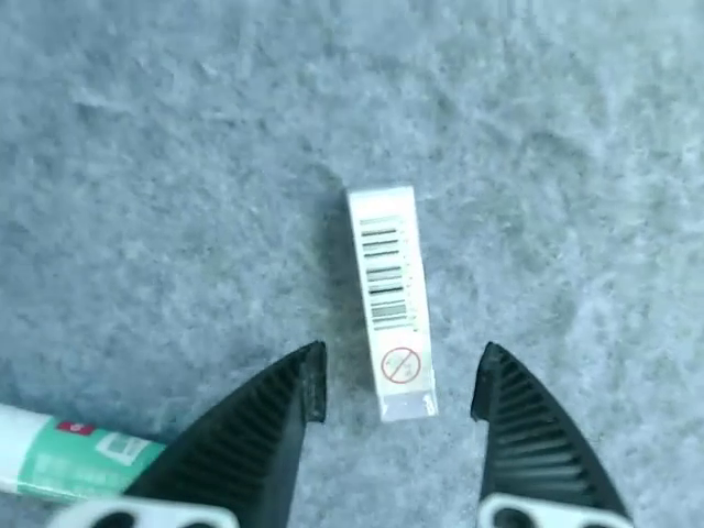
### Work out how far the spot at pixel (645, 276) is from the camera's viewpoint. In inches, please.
5.6 inches

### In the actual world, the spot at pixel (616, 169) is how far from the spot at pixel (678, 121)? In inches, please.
0.8 inches

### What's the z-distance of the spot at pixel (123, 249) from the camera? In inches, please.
5.0 inches

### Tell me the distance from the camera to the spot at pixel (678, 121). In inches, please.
5.2 inches

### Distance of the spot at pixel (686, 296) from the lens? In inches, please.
5.7 inches

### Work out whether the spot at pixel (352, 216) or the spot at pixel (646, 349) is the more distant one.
the spot at pixel (646, 349)

